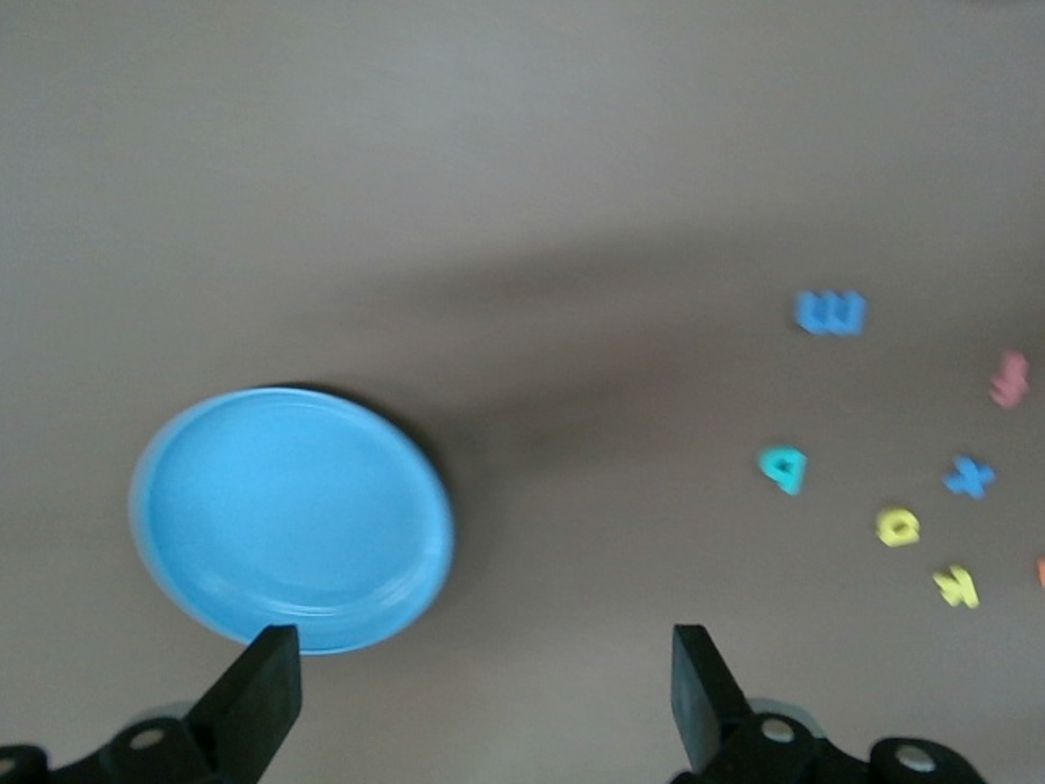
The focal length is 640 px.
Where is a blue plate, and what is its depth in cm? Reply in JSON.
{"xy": [288, 507], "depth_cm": 42.1}
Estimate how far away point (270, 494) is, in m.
0.417
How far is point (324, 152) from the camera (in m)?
0.354
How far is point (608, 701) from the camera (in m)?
0.496
